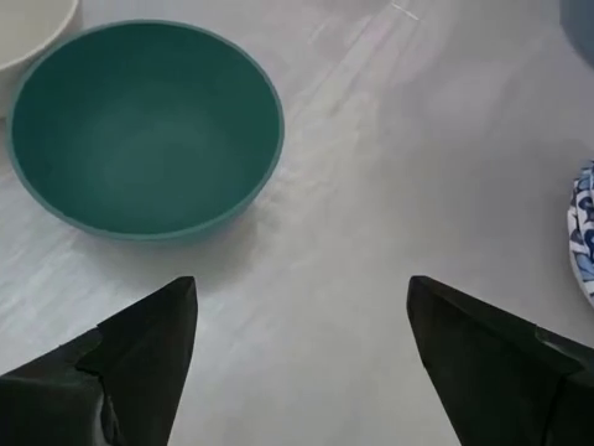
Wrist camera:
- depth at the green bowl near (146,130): 0.272 meters
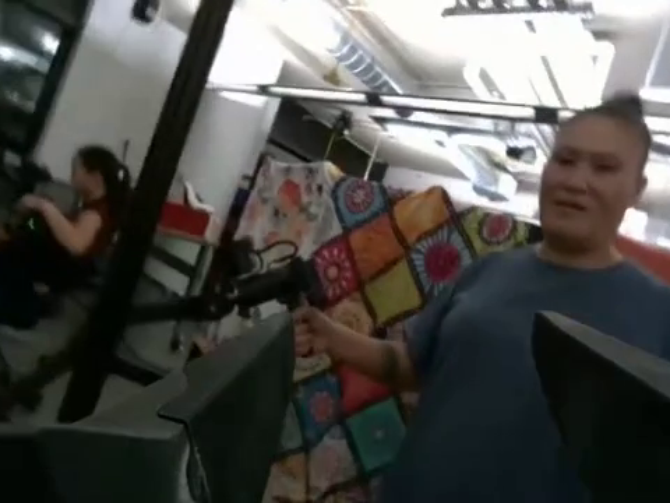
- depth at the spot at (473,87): 3.098 meters
